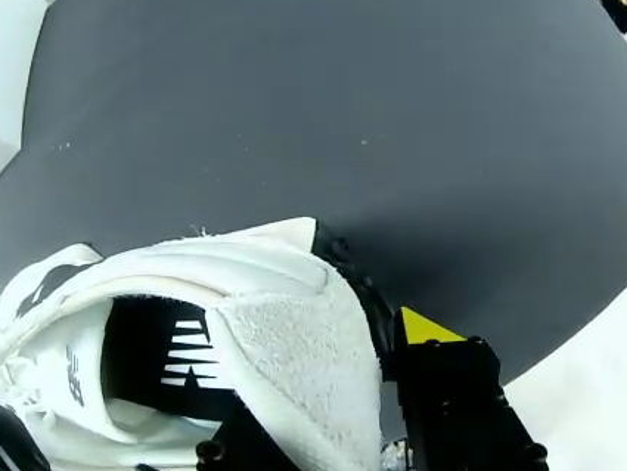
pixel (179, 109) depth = 23.4 cm.
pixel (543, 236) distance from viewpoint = 19.9 cm.
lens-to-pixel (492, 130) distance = 20.7 cm.
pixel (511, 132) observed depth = 20.5 cm.
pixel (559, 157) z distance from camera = 19.9 cm.
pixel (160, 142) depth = 23.4 cm.
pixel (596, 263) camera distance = 19.2 cm.
